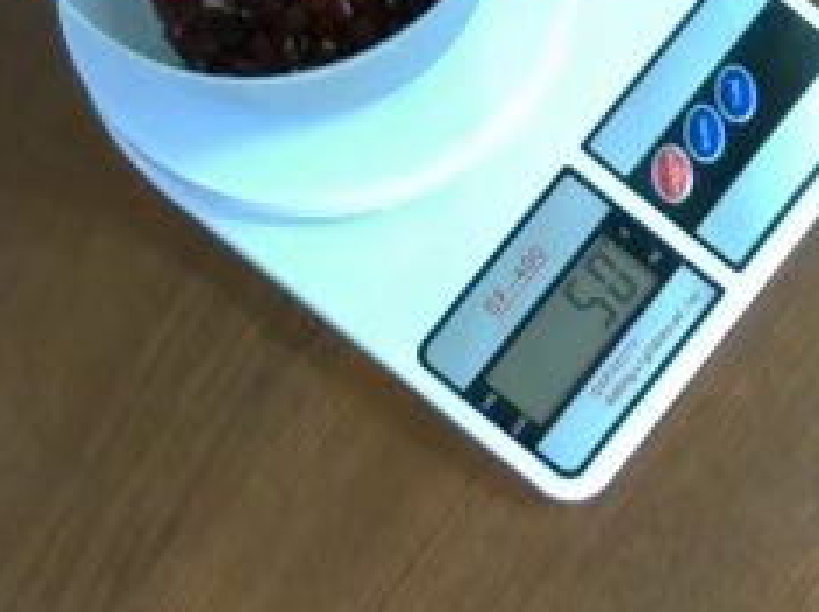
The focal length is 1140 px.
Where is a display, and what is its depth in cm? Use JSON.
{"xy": [596, 302], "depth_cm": 31.2}
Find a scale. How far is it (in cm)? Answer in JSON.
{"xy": [533, 222], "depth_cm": 31.1}
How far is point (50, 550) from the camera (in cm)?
33.1
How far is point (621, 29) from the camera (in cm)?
31.6
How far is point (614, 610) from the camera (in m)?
0.321
